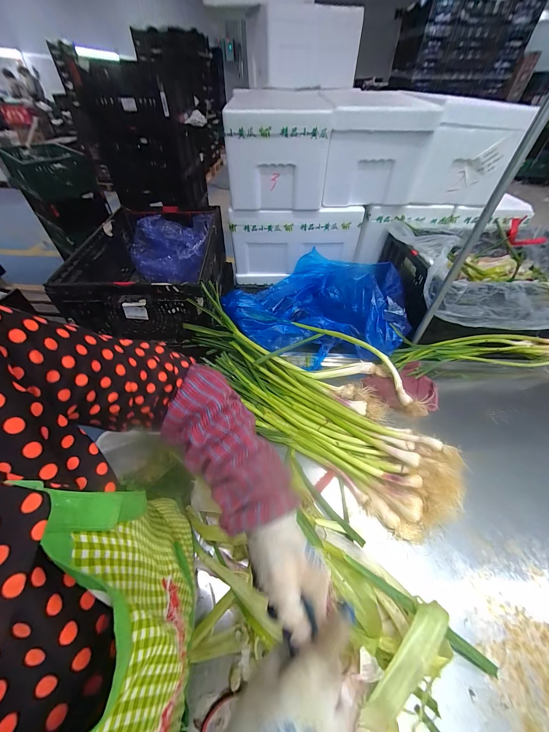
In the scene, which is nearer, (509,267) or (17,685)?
(17,685)

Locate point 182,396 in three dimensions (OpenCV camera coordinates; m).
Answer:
(-0.109, 0.037, 0.310)

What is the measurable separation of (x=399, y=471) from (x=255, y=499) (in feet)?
1.260

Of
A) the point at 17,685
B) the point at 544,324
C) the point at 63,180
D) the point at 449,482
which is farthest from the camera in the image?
the point at 63,180

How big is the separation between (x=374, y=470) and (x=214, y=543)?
33.5cm

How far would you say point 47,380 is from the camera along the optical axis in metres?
0.204

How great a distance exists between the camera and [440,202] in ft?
2.861

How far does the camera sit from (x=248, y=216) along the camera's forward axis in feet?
2.877

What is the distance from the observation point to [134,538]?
0.222 metres

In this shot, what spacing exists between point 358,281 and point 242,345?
0.377 metres

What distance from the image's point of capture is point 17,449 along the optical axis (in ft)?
0.522

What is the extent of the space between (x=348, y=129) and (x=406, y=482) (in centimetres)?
87.0

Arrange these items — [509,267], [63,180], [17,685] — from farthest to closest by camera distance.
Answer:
[63,180]
[509,267]
[17,685]

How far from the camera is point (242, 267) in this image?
3.563ft

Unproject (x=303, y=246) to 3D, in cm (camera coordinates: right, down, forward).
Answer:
(10.9, -44.2, 96.5)

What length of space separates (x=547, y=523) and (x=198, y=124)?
232.6cm

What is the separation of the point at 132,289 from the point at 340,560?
2.496 ft

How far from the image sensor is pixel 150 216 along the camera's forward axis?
1.019 meters

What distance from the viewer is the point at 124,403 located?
27.1 cm

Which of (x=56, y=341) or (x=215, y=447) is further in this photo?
(x=215, y=447)

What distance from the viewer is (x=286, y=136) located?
716mm

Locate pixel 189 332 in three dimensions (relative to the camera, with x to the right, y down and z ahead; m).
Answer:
(-0.251, -0.098, 0.770)

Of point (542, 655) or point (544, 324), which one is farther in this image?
point (544, 324)
